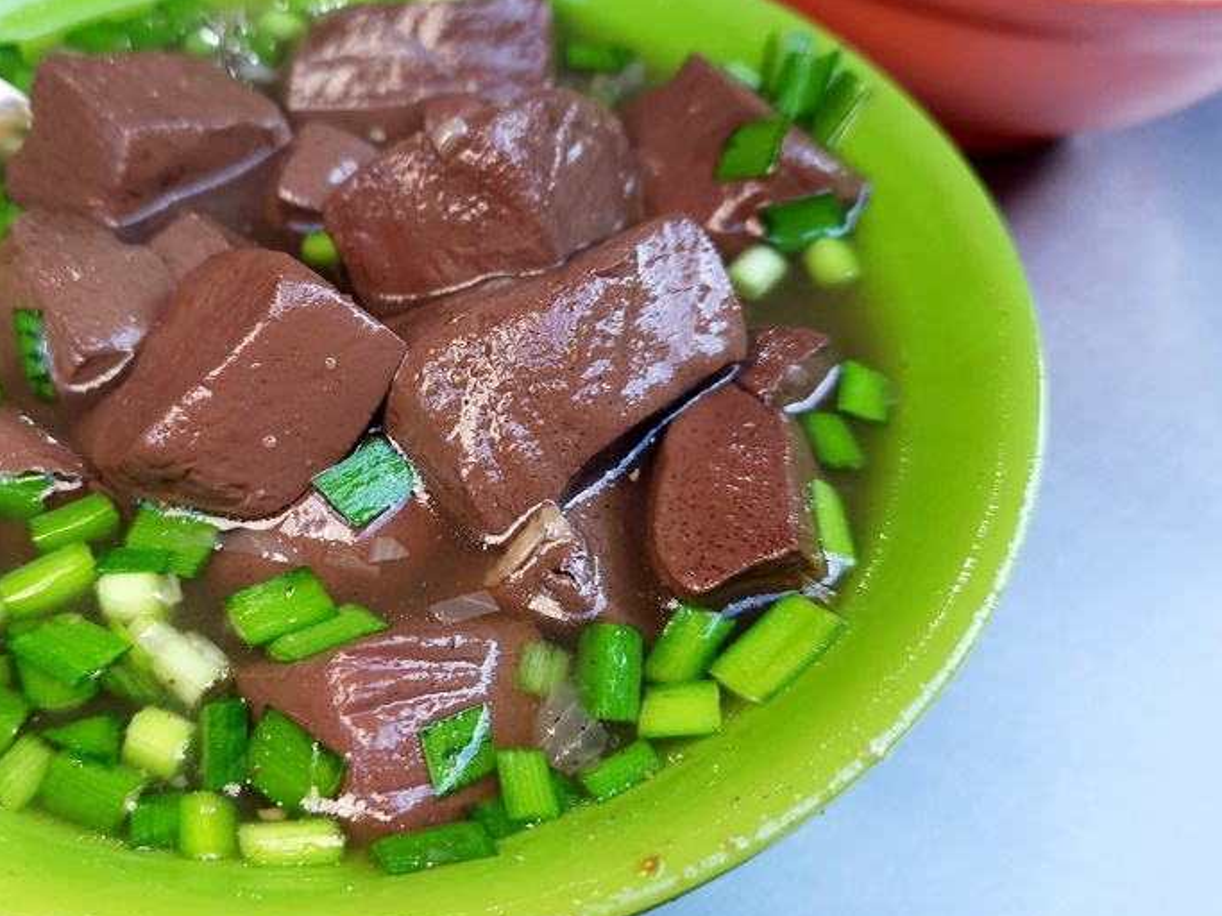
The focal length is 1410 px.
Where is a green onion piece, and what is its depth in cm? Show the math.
Pixel: (777, 648)
Edge pixels: (725, 687), (829, 610)
Size in pixels = √((829 − 725)² + (687 − 610)²) = 129 px
Physical size ≈ 1.4 cm
Depth = focal length × physical size / size in pixels = 1410 × 1.4 / 129 = 15.3 cm
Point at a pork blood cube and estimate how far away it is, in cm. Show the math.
Pixel: (560, 369)
Edge pixels: (414, 464), (721, 265)
Size in pixels = √((721 − 414)² + (464 − 265)²) = 366 px
Physical size ≈ 4.3 cm
Depth = focal length × physical size / size in pixels = 1410 × 4.3 / 366 = 16.6 cm
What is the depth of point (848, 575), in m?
0.158
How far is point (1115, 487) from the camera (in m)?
0.197
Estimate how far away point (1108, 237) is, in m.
0.226
